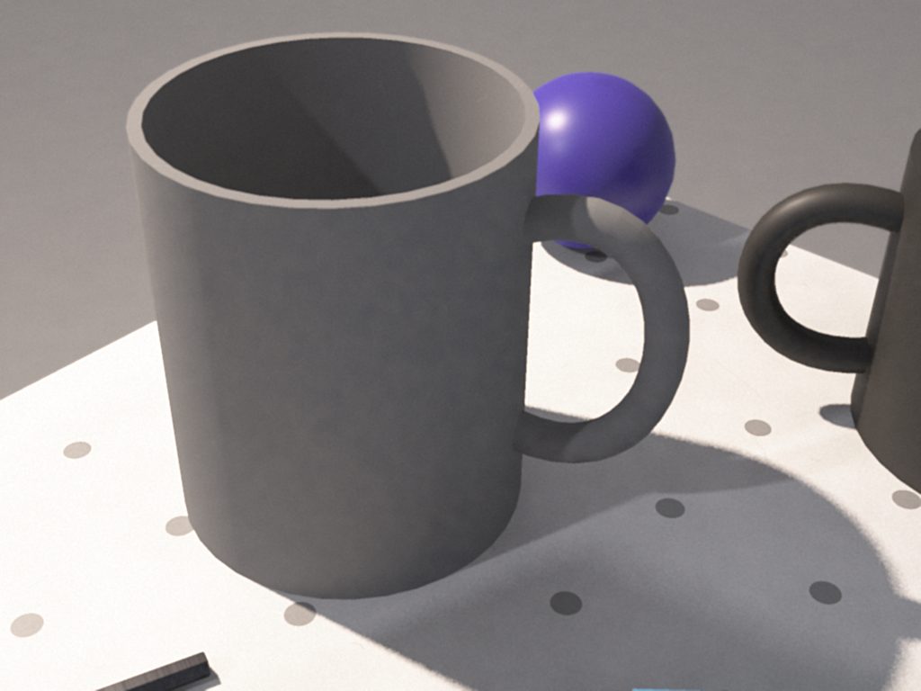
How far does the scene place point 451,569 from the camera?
0.293 meters

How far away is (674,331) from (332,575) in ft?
0.309

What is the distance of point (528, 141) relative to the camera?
0.826 feet

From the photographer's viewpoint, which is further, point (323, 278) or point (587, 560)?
point (587, 560)

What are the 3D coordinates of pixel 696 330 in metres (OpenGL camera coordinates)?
(0.072, 0.004, -0.379)

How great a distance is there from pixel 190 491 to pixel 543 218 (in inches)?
4.25

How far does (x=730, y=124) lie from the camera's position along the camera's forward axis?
2.644m

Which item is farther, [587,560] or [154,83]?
[587,560]

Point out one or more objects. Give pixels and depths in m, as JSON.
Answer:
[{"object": "mug", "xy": [891, 317], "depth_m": 0.315}]

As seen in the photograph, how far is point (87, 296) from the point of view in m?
2.076

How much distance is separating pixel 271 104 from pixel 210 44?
9.208ft

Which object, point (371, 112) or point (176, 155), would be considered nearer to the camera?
point (176, 155)

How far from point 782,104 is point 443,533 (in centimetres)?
260.7

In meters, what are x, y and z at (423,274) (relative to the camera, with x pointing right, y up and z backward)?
(-0.007, 0.014, -0.242)

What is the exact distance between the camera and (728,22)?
3.131m

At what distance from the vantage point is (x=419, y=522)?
0.279m

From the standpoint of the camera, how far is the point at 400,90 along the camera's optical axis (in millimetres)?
302

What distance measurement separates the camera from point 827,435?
338 millimetres
